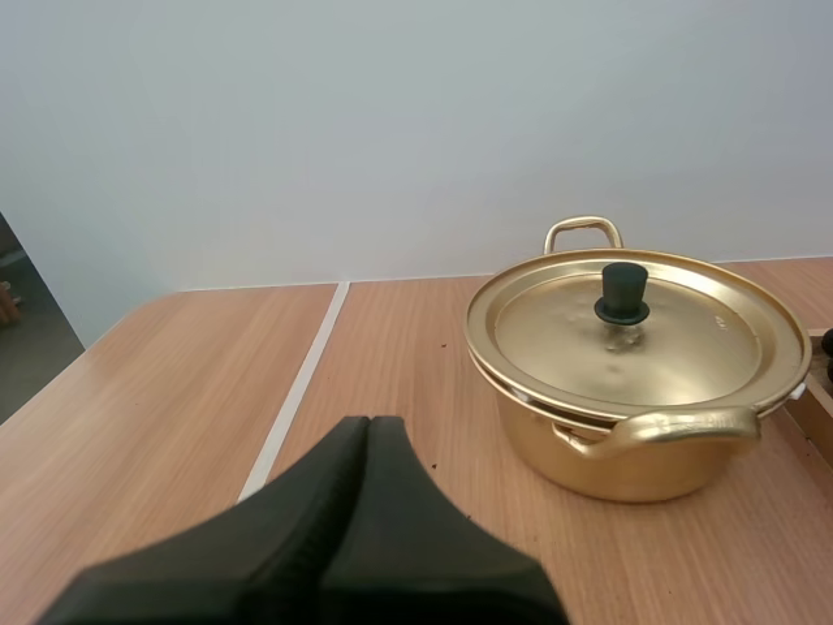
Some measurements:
The pot has a width of 165 millimetres.
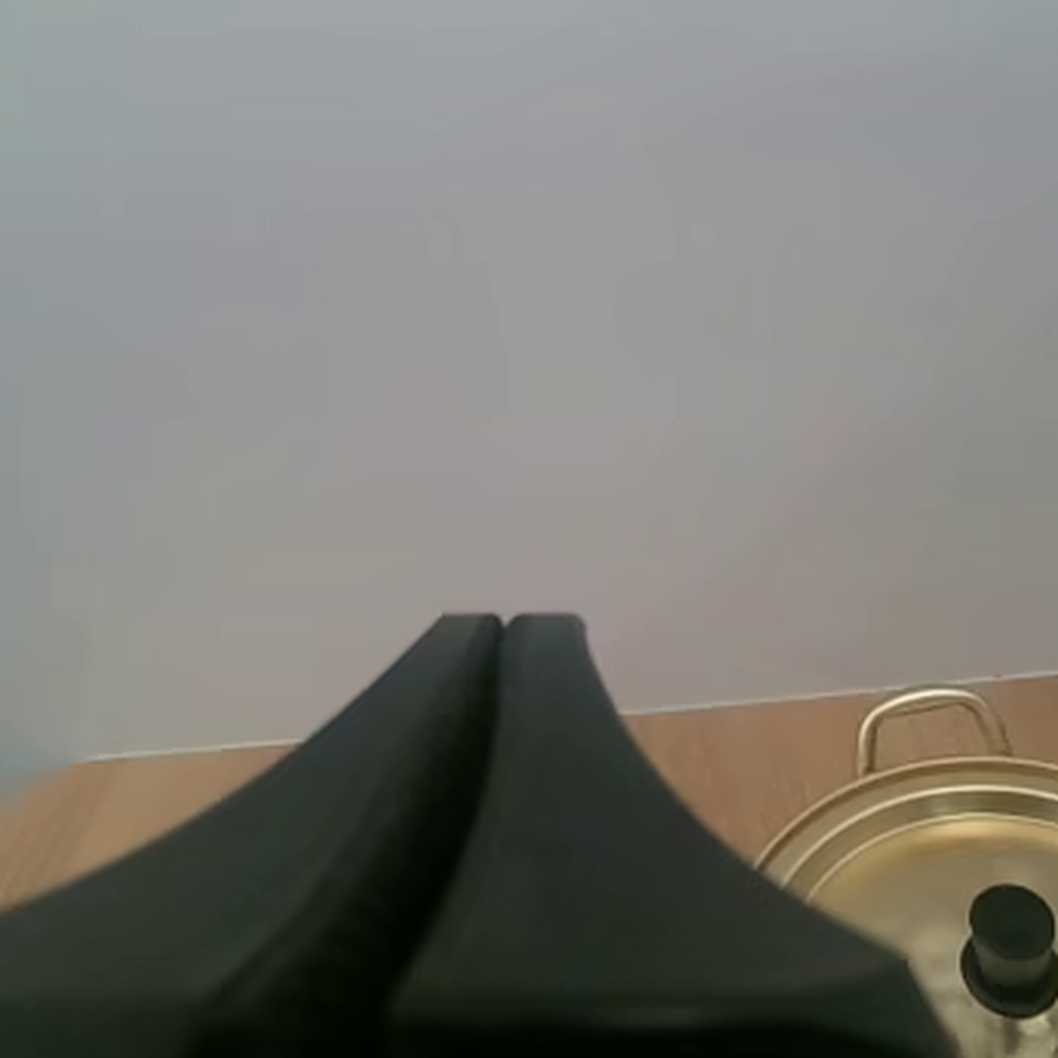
The black lid knob has a width of 24 millimetres.
